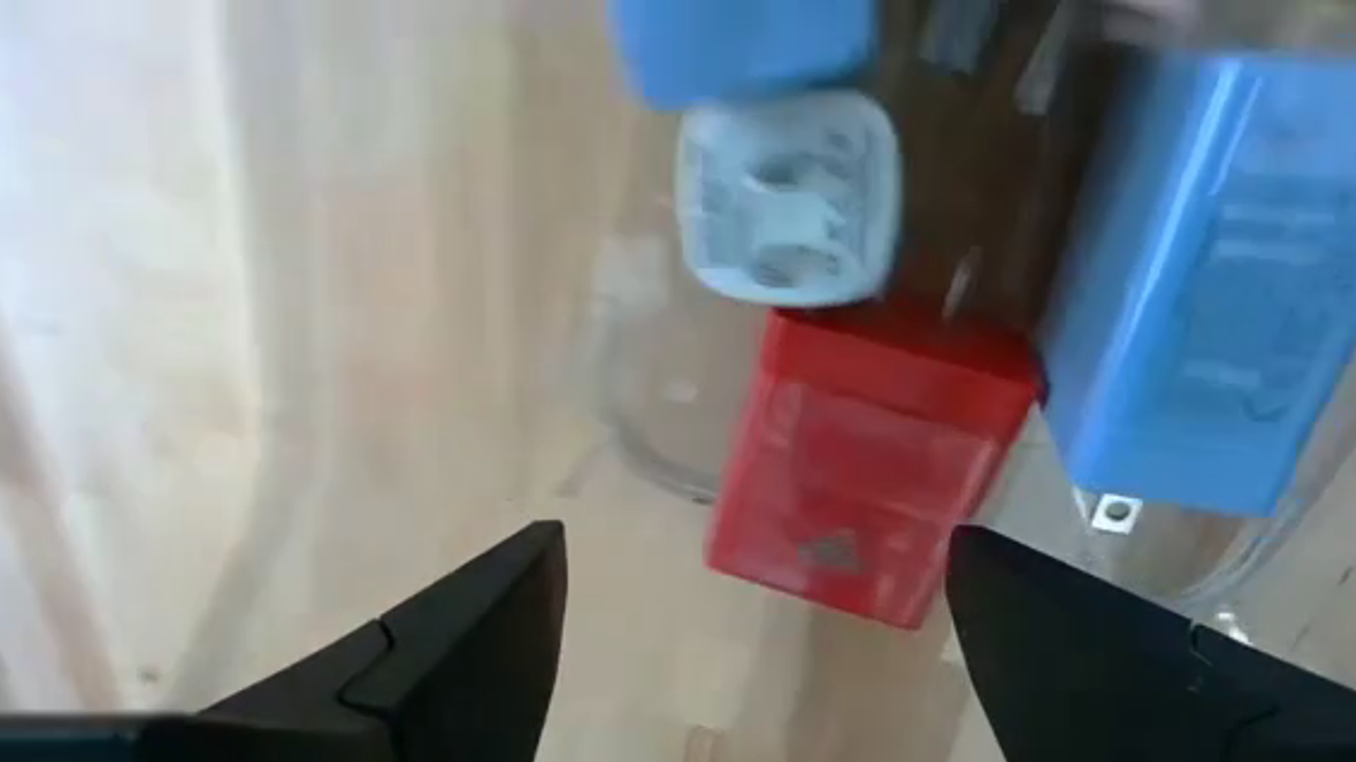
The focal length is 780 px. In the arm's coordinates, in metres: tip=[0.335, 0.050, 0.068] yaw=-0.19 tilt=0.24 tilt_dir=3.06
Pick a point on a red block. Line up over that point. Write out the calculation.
Red block: at (861, 468)
Spot straight below the gripper: (793, 472)
Offset right in the image ≈ 0.012 m
Offset up in the image ≈ 0.002 m
Image right, in the arm's axes = (cos(yaw), sin(yaw)) = (cos(-0.19), sin(-0.19)) = (0.982, -0.189)
Image up, in the arm's axes = (-sin(yaw), cos(yaw)) = (0.189, 0.982)
Move = offset right × image right + offset up × image up = 0.012 × (0.982, -0.189) + 0.002 × (0.189, 0.982) = (0.012, 0.000) m
Target = tip + move = (0.335, 0.050) + (0.012, 0.000) = (0.347, 0.050) m
Distance to move = √(0.012² + 0.000²) = 0.012 m
Lined up before moving (within 0.02 m)? 0.012 < 0.02, so yes
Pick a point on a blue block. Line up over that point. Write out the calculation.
Blue block: at (1246, 286)
Spot straight below the gripper: (793, 472)
Offset right in the image ≈ 0.056 m
Offset up in the image ≈ 0.041 m
Image right, in the arm's axes = (cos(yaw), sin(yaw)) = (cos(-0.19), sin(-0.19)) = (0.982, -0.189)
Image up, in the arm's axes = (-sin(yaw), cos(yaw)) = (0.189, 0.982)
Move = offset right × image right + offset up × image up = 0.056 × (0.982, -0.189) + 0.041 × (0.189, 0.982) = (0.063, 0.030) m
Target = tip + move = (0.335, 0.050) + (0.063, 0.030) = (0.398, 0.080) m
Distance to move = √(0.063² + 0.030²) = 0.070 m
Lined up before moving (within 0.02 m)? 0.070 ≥ 0.02, so no
